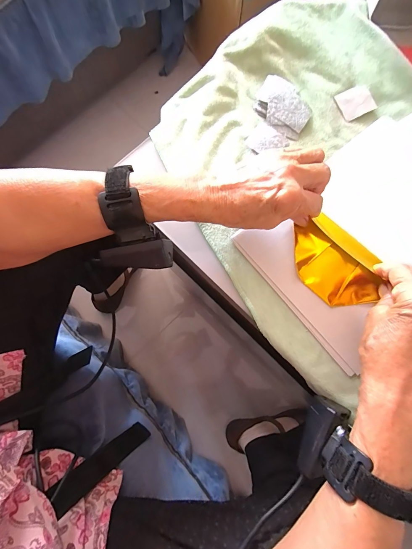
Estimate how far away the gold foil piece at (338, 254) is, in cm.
30.0
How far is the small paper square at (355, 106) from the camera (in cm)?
34.6
